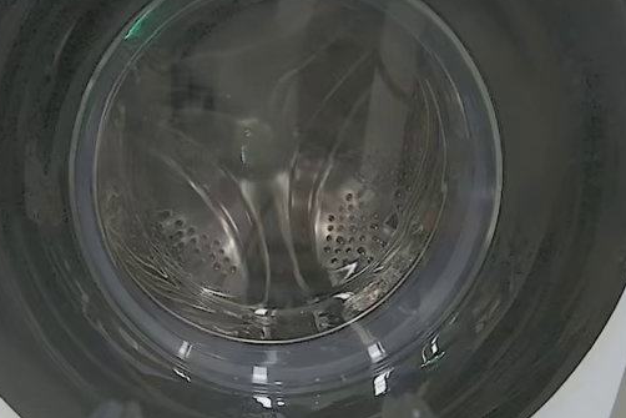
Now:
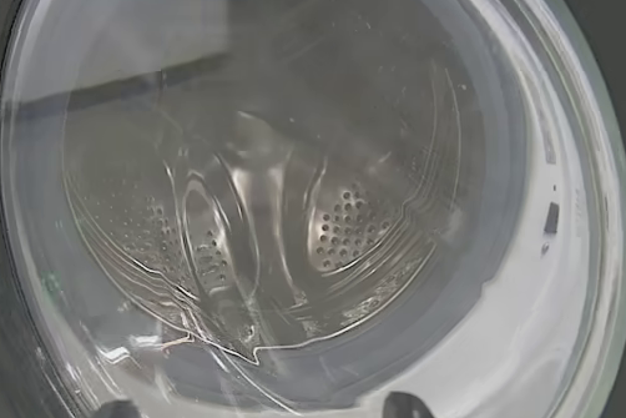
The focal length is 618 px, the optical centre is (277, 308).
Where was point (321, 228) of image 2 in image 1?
[326, 229]
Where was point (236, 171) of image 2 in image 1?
[243, 182]
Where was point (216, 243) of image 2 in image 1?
[224, 251]
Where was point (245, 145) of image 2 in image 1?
[250, 156]
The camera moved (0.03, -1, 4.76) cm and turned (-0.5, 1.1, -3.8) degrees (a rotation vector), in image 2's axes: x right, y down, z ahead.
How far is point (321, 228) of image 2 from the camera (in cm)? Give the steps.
In image 1: (326, 229)
Lens distortion: small
With the camera's turn undone = (326, 229) rotated by (0.5, -1.1, 3.8) degrees = (319, 227)
Parallax in x = 319 - 321 = -2 px, too small to triangulate
Depth by eye ~ 41.6 cm
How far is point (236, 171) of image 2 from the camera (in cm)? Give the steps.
In image 1: (243, 182)
Lens distortion: small
With the camera's turn undone = (243, 182) rotated by (0.5, -1.1, 3.8) degrees = (240, 174)
Parallax in x = 240 - 236 = 4 px, too small to triangulate
Depth by eye ~ 39.6 cm
